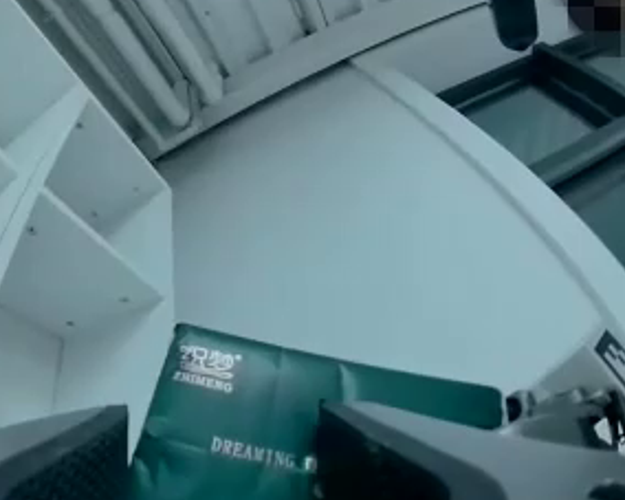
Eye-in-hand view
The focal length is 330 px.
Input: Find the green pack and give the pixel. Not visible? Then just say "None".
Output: (240,446)
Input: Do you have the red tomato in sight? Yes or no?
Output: no
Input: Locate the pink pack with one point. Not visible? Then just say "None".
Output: None
